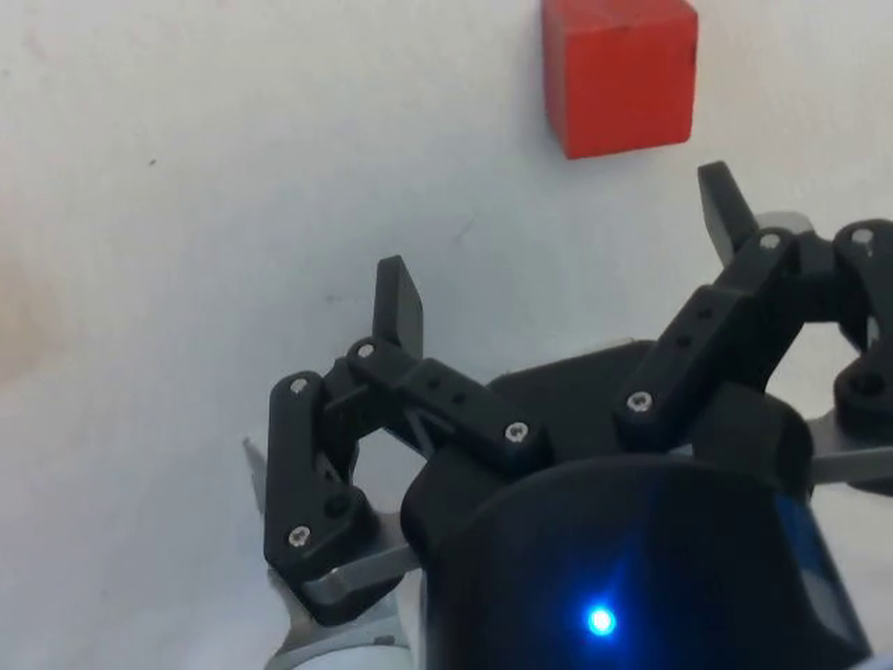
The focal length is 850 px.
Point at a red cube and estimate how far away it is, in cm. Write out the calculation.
Position in the image: (621, 56)
Endpoints: (546, 78), (694, 78)
Apparent size = 694 - 546 = 148 px
True size ≈ 5.8 cm
Distance from the camera = focal length * true size / apparent size = 850 * 5.8 / 148 = 33.3 cm
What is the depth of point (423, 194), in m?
0.39
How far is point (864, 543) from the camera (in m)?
0.57
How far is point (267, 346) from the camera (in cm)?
43.1
